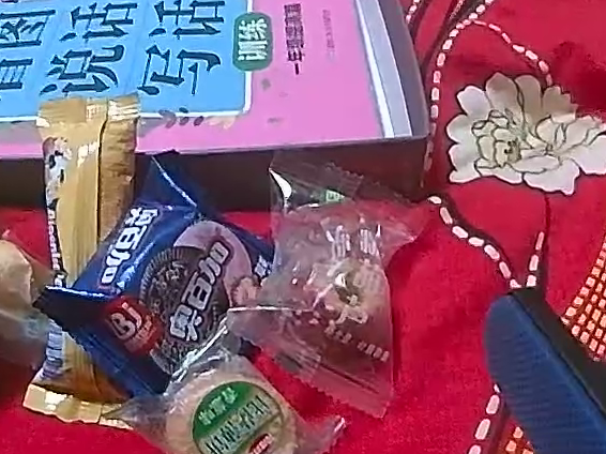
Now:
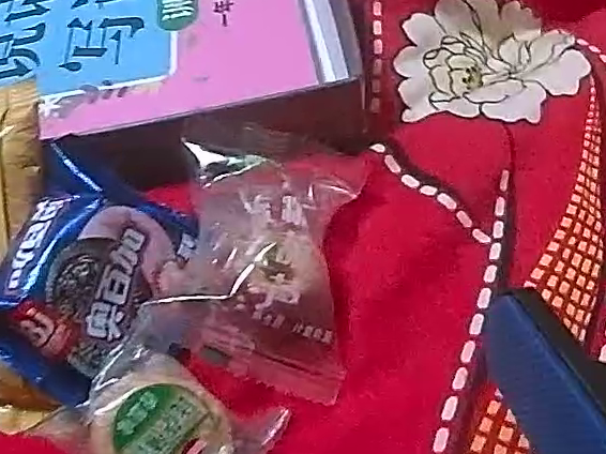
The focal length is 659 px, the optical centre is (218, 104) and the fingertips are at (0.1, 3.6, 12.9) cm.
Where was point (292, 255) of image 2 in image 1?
[365, 281]
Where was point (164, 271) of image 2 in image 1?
[241, 286]
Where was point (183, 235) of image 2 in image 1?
[259, 256]
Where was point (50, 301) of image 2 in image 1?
[143, 298]
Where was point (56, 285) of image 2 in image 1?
[149, 284]
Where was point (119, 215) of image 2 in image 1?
[210, 229]
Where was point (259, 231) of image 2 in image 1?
[338, 257]
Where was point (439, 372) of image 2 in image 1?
[474, 398]
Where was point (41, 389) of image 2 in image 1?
[112, 381]
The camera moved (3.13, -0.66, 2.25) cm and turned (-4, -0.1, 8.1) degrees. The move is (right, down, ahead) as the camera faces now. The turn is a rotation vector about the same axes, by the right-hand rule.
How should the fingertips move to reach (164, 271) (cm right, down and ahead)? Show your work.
Match in image 1: (241, 286)
Lens distortion: small
With the camera's turn undone = (241, 286) rotated by (4, 0.1, -8.1) degrees = (264, 232)
Parallax in x = 264 − 164 = 100 px
Pixels from centre = 264 − 218 = 46 px
Depth = (focal length × move right − pixels from centre × move ahead) ÷ parallax = (659 × 3.13 − 46 × 2.25) ÷ 100 = (2062.67 − 103.5) ÷ 100 = 1959.17 ÷ 100 = 19.6 cm
Right of the camera = (x − centre x) × depth ÷ focal length = (164 − 218) × 19.6 ÷ 659 = -1.6 cm
Down from the camera = (y − centre y) × depth ÷ focal length = (271 − 104) × 19.6 ÷ 659 = 5.0 cm
From the fingertips = (right, down, depth) − fingertips = (-1.6, 5.0, 19.6) − (0.1, 3.6, 12.9) = (-1.7, 1.4, 6.7) cm
If I closed now, would that point be between the fingertips? no
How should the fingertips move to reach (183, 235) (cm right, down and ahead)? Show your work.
Match in image 1: (259, 256)
Lens distortion: small
With the camera's turn undone = (259, 256) rotated by (4, 0.1, -8.1) degrees = (277, 201)
Parallax in x = 277 − 183 = 94 px
Pixels from centre = 277 − 218 = 59 px
Depth = (focal length × move right − pixels from centre × move ahead) ÷ parallax = (659 × 3.13 − 59 × 2.25) ÷ 94 = (2062.67 − 132.75) ÷ 94 = 1929.92 ÷ 94 = 20.5 cm
Right of the camera = (x − centre x) × depth ÷ focal length = (183 − 218) × 20.5 ÷ 659 = -1.1 cm
Down from the camera = (y − centre y) × depth ÷ focal length = (235 − 104) × 20.5 ÷ 659 = 4.1 cm
From the fingertips = (right, down, depth) − fingertips = (-1.1, 4.1, 20.5) − (0.1, 3.6, 12.9) = (-1.2, 0.5, 7.6) cm
If I closed now, would that point be between the fingertips? no
